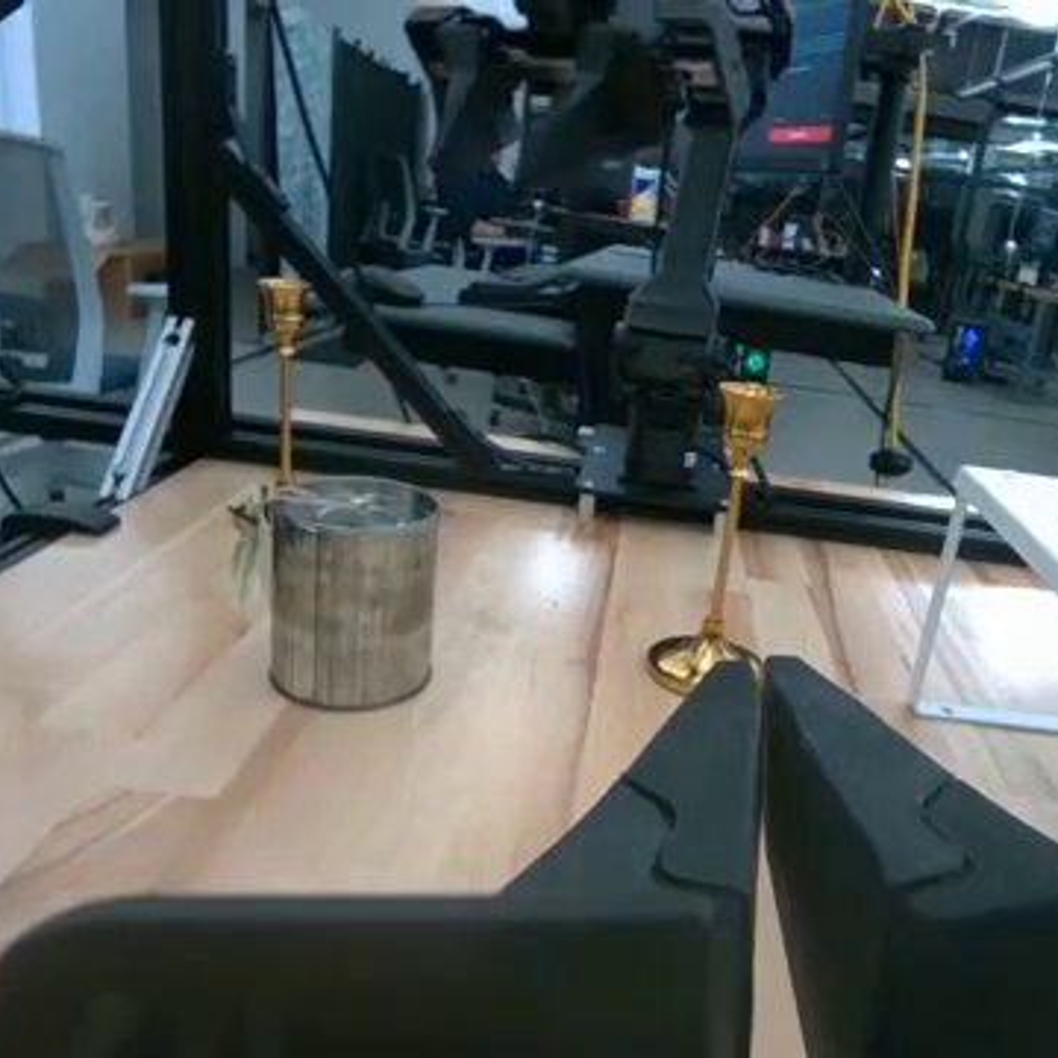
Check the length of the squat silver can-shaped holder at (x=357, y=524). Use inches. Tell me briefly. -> close to 4.2 inches
